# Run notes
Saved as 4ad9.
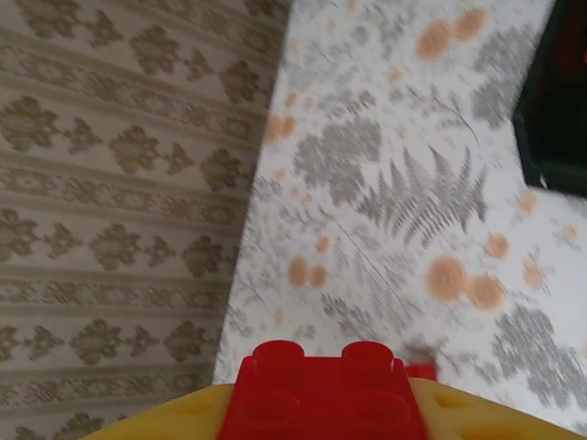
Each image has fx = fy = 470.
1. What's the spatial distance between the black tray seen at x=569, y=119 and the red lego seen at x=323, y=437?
335 millimetres
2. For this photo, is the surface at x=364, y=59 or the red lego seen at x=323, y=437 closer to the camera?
The red lego seen at x=323, y=437
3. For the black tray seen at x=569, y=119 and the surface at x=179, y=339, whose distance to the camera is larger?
The surface at x=179, y=339
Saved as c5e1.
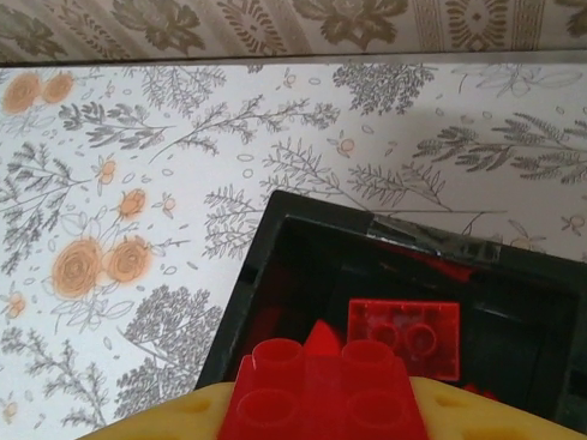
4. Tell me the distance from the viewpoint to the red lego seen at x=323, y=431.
69 millimetres
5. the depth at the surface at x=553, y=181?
220 millimetres
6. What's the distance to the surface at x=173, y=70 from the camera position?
339 millimetres
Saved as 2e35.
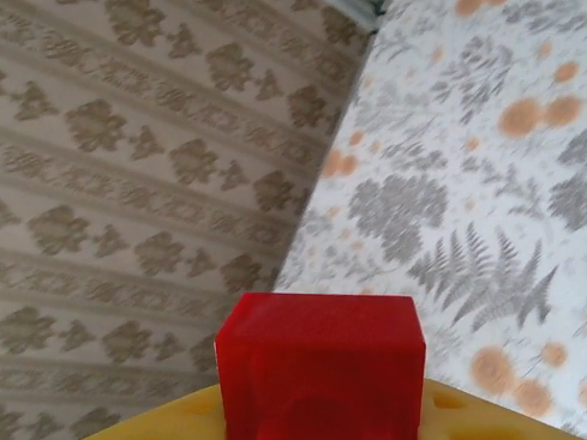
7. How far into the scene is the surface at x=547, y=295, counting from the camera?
377 millimetres
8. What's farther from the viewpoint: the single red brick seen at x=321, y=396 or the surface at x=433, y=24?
The surface at x=433, y=24
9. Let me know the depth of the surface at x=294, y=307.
83 millimetres
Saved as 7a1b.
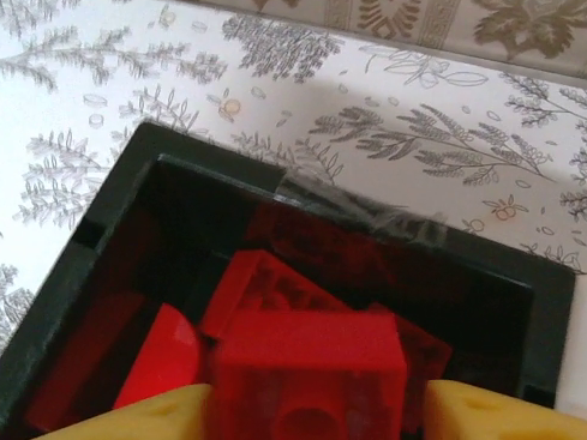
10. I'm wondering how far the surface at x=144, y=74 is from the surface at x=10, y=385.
166 millimetres
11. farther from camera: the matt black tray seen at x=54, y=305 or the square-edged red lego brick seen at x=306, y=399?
The matt black tray
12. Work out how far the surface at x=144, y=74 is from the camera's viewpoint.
230 millimetres
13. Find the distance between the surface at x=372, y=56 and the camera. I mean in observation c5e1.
297 millimetres
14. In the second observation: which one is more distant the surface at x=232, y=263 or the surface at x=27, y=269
The surface at x=27, y=269
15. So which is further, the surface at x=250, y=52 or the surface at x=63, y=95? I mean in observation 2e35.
The surface at x=250, y=52
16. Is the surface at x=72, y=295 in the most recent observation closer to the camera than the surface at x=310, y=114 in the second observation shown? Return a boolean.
True
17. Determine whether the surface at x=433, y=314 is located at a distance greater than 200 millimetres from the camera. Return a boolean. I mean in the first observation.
True
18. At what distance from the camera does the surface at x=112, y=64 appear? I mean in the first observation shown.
637 millimetres
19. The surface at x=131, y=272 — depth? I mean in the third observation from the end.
295 millimetres
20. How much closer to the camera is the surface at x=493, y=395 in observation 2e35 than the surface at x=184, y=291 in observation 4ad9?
360 millimetres
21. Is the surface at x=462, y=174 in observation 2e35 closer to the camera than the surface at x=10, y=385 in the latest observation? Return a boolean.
False
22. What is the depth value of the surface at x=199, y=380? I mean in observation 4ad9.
792 millimetres
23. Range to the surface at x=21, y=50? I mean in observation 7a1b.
236 millimetres
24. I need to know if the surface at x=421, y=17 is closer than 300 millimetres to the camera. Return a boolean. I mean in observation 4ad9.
False
